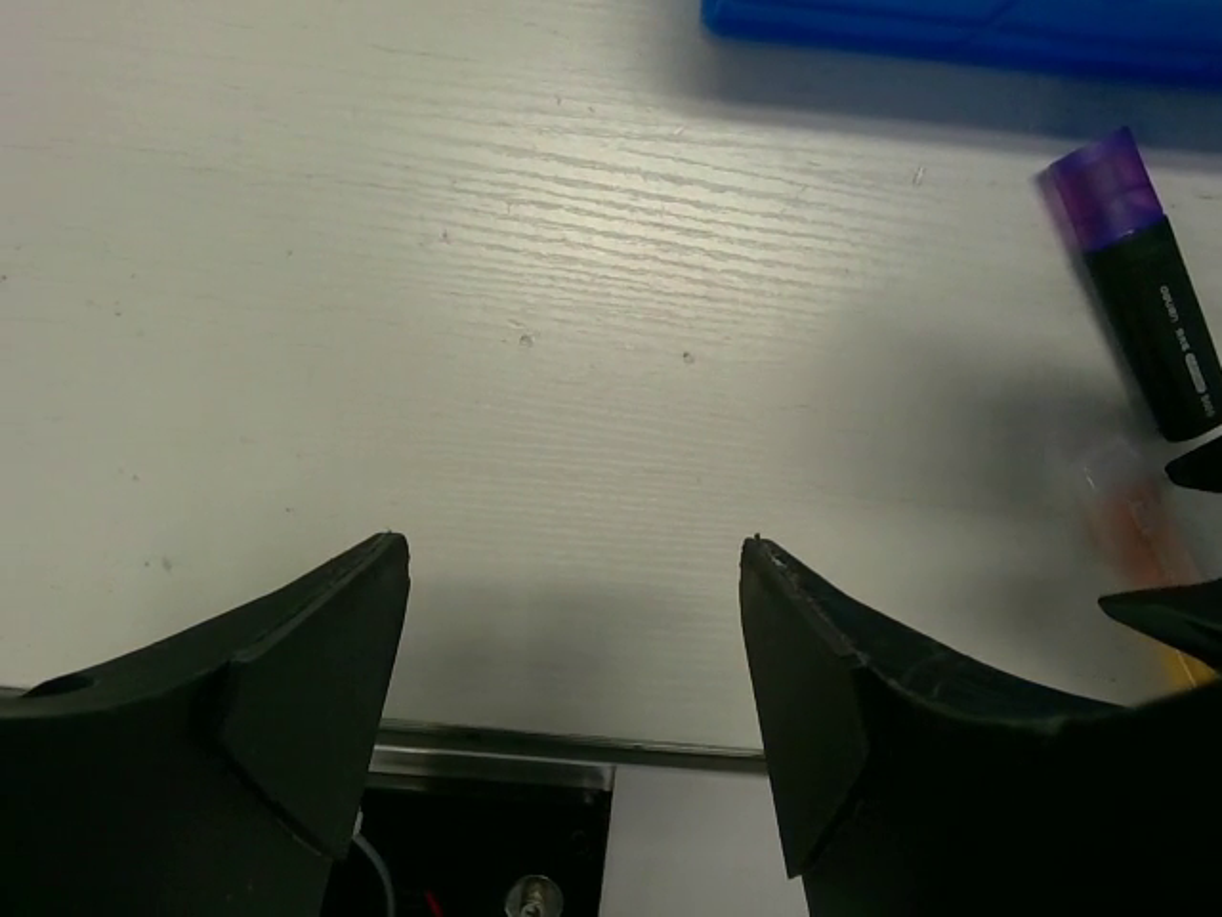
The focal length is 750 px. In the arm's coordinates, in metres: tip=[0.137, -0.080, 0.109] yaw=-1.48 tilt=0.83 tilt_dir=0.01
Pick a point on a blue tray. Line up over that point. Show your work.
Blue tray: pixel (1135, 39)
Going straight down, the gripper lands at: (553, 497)
Gap right in the picture ≈ 0.175 m
Gap up in the picture ≈ 0.144 m
Picture right, in the arm's axes = (cos(yaw), sin(yaw)) = (cos(-1.48), sin(-1.48)) = (0.091, -0.996)
Picture up, in the arm's axes = (-sin(yaw), cos(yaw)) = (0.996, 0.091)
Move = gap right · picture right + gap up · picture up = 0.175 · (0.091, -0.996) + 0.144 · (0.996, 0.091) = (0.159, -0.161) m
New position = tip + move = (0.137, -0.080) + (0.159, -0.161) = (0.296, -0.241) m
Distance to move = √(0.159² + (-0.161)²) = 0.226 m
Lined up before moving (within 0.02 m)? 0.226 ≥ 0.02, so no
